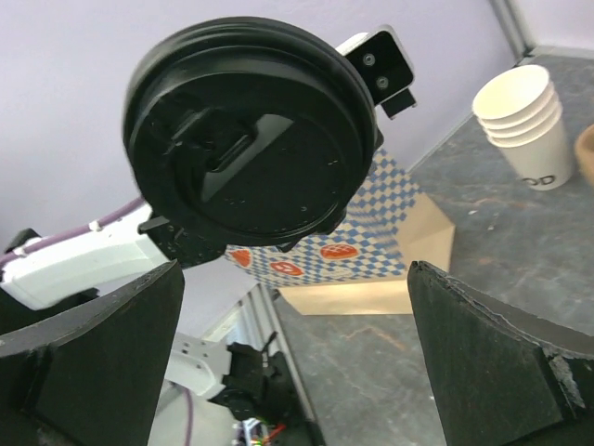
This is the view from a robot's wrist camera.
Input: Check which of the surface at (406, 251) and the surface at (489, 59) is farther from the camera.
Output: the surface at (489, 59)
Input: Need to know the nearer one: the surface at (486, 87) or the surface at (565, 123).
Output: the surface at (486, 87)
Input: the depth at the surface at (162, 341)?
Output: 127 mm
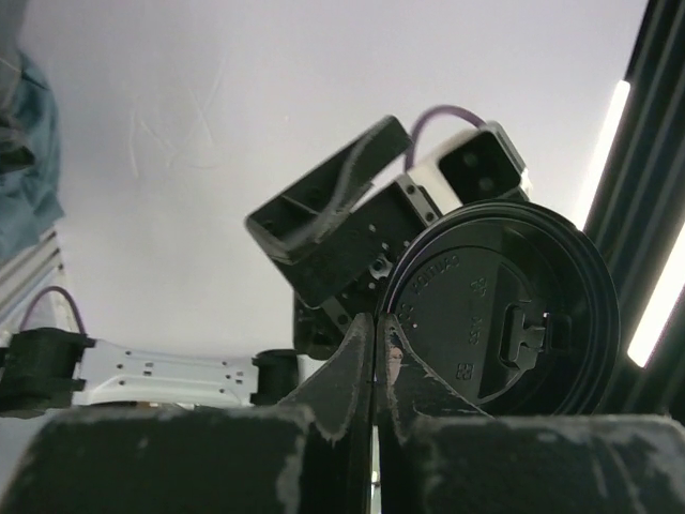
Input: Check which of the surface at (265, 308) and the surface at (121, 59) is farther from the camera.
Output: the surface at (265, 308)
Input: the depth at the surface at (30, 287)?
Output: 714 mm
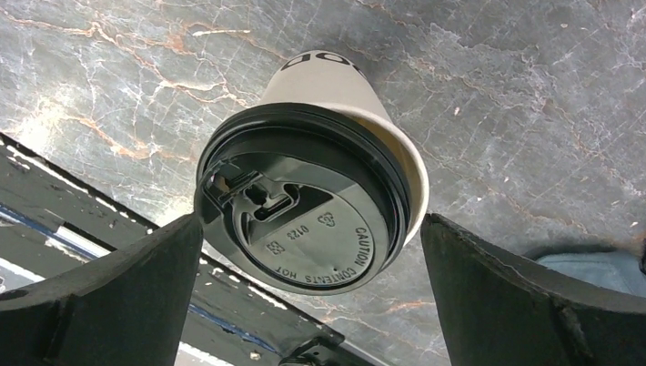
Input: Check which of the surface at (344, 114) and the surface at (544, 62) is farther from the camera.
Output: the surface at (544, 62)
Input: the depth at the surface at (537, 174)?
Output: 290 mm
